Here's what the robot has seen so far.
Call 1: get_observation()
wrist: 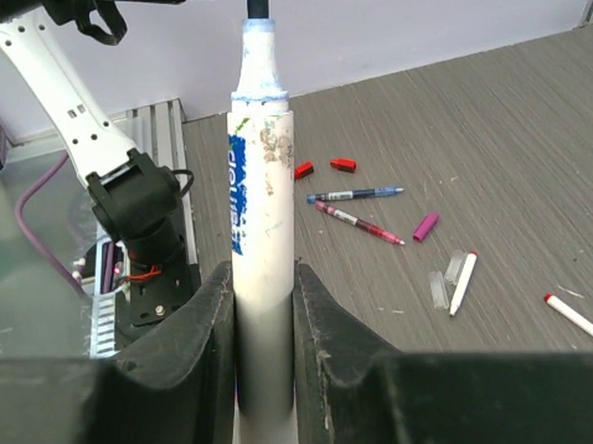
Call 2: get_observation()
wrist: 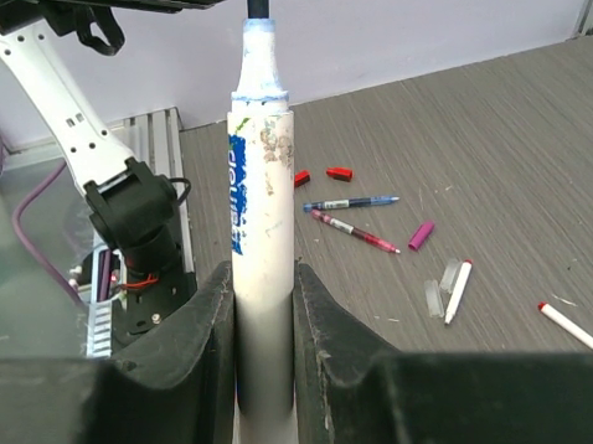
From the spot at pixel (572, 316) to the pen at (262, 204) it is 49.3cm.
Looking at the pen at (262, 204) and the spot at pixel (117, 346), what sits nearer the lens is the pen at (262, 204).
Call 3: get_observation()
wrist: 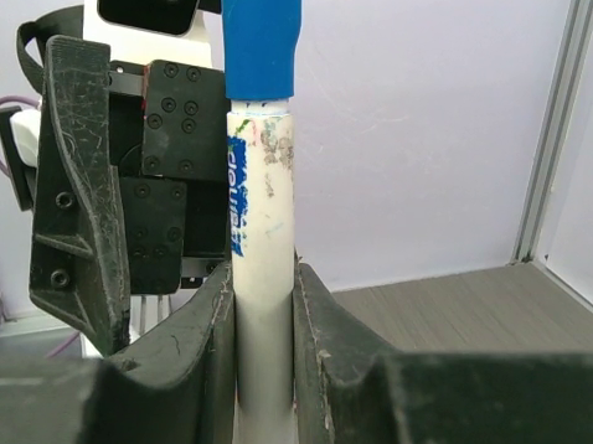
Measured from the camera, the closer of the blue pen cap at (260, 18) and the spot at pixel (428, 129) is the blue pen cap at (260, 18).
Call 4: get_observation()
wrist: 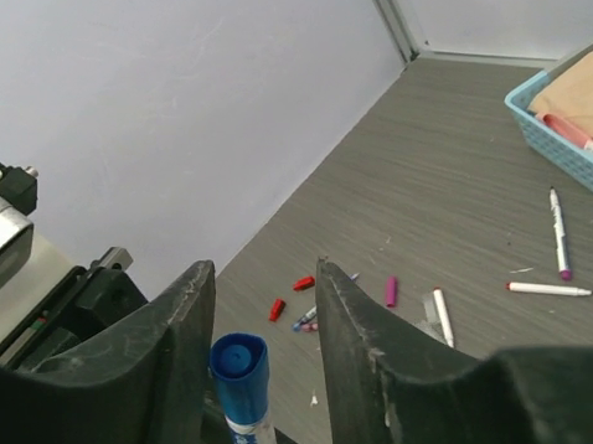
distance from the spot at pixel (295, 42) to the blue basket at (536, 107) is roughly 42.4cm
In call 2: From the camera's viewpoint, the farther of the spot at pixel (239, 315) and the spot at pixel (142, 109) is the spot at pixel (142, 109).
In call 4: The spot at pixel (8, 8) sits 60.1cm from the camera.
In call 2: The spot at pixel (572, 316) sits 49.9cm from the camera.
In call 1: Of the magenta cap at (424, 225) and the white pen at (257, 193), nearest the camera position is the white pen.
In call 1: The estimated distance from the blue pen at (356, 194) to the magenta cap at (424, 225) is 9.4cm.
